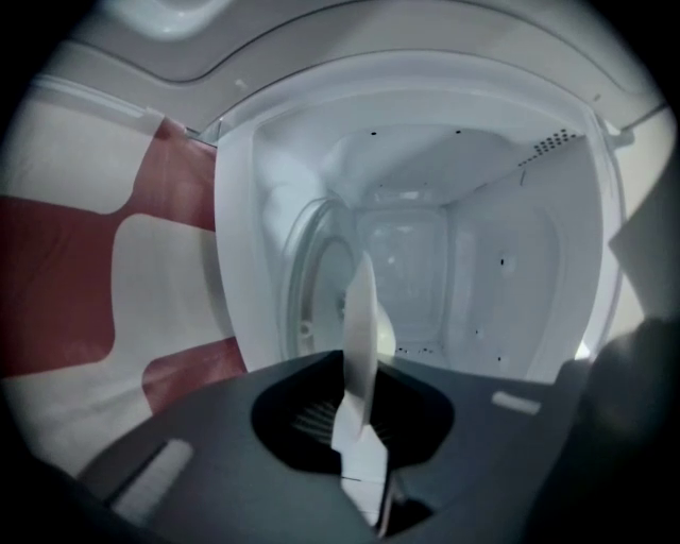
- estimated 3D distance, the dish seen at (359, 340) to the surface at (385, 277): 257 mm
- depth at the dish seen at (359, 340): 71 mm
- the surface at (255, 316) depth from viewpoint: 82 mm
